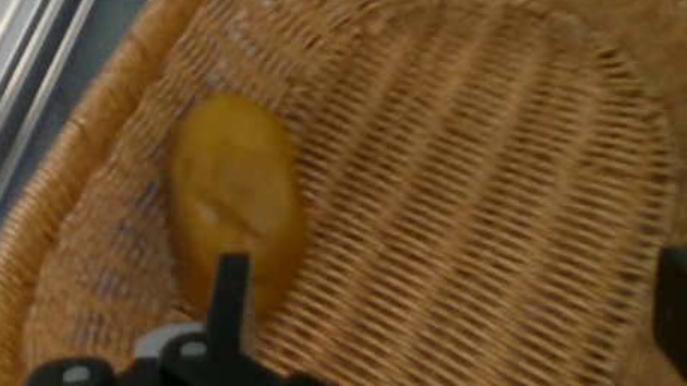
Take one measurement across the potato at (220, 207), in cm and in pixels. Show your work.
Real span ~ 5.2 cm
Opposite edges: (169, 209), (303, 204)
Apparent span = sqrt((303 - 169)**2 + (209 - 204)**2) = 134 px
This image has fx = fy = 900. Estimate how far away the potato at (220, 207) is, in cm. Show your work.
Depth = focal length * real span / apparent span = 900 * 5.2 / 134 = 34.9 cm
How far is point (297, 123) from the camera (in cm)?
41.4
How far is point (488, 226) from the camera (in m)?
0.374
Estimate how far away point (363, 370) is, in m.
0.356
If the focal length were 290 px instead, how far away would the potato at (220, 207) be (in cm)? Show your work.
Depth = focal length * real span / apparent span = 290 * 5.2 / 134 = 11.3 cm
